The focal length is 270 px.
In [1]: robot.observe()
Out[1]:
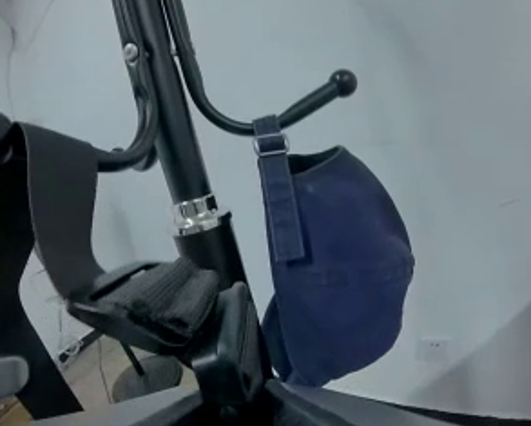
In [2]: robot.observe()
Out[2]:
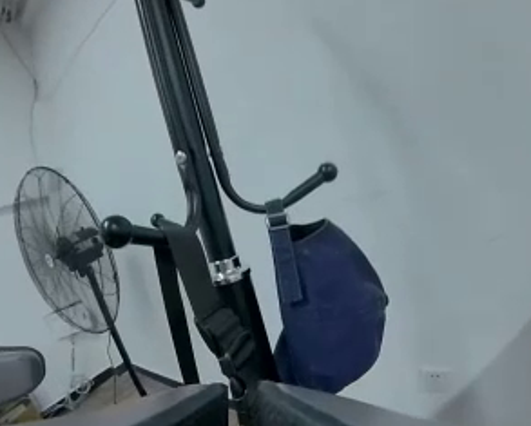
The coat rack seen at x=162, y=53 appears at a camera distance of 10 inches.
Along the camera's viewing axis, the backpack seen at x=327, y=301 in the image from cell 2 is 10 inches out.
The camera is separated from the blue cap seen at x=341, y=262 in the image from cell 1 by 7 inches.
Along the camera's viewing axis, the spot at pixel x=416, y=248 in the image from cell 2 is 28 inches out.
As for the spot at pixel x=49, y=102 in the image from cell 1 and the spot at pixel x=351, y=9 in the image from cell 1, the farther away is the spot at pixel x=49, y=102 in the image from cell 1.
